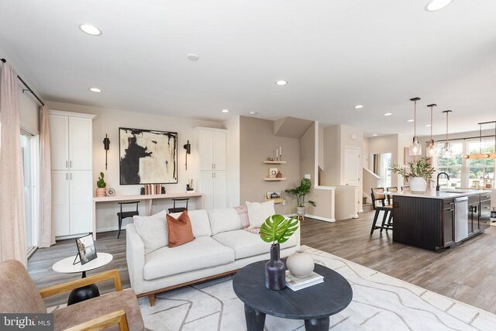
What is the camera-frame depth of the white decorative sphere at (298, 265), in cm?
197.9
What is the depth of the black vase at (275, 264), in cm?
186.3
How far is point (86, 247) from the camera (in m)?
2.129
